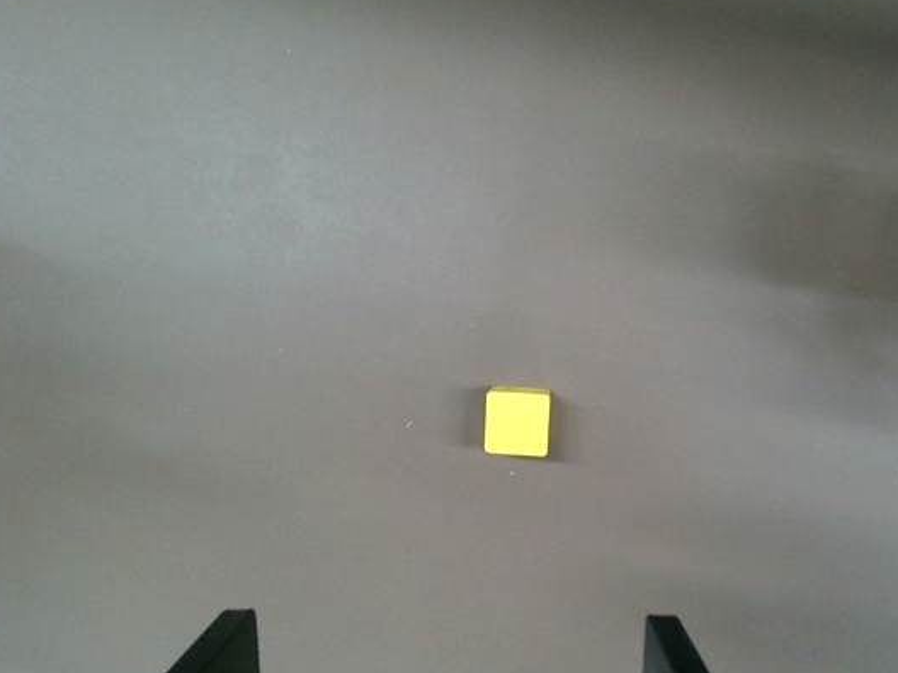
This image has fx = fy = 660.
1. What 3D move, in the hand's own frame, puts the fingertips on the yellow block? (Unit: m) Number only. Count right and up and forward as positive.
+0.028, +0.004, +0.359
